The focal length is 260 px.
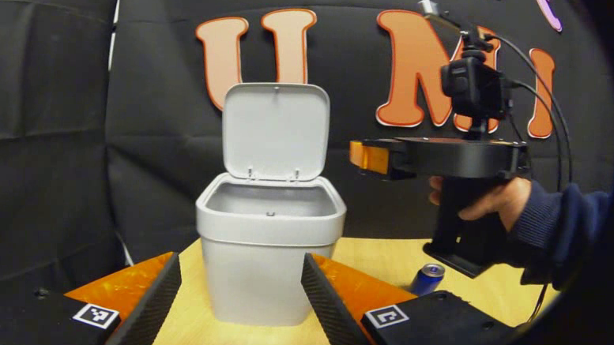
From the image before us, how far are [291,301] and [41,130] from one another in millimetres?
769

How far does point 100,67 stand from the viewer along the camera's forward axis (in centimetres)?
53.3

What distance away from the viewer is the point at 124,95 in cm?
61.4

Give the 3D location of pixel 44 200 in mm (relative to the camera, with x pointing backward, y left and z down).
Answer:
(-409, 697, 128)

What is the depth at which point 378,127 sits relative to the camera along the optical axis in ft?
2.198

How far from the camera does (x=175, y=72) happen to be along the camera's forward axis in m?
0.645

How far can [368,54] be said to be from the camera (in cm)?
59.5

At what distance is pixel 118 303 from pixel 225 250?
1.044 ft

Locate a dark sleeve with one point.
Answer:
[561, 230]

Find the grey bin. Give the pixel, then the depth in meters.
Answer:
(261, 263), 0.388 meters

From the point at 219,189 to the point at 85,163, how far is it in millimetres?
503

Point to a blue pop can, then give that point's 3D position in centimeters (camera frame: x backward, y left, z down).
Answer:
(429, 278), at (-50.4, -30.9, 28.8)

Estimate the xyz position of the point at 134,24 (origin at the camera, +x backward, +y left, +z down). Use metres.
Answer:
(-0.543, 0.536, -0.552)

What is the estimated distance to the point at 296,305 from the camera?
0.442 m

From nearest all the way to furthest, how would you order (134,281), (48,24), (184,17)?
(134,281), (48,24), (184,17)

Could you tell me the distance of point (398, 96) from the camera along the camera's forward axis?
2.047 ft

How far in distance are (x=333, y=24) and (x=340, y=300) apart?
0.700m

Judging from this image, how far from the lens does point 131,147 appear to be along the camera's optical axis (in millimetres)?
672

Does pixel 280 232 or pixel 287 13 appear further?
pixel 287 13

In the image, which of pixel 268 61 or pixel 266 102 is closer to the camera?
pixel 266 102
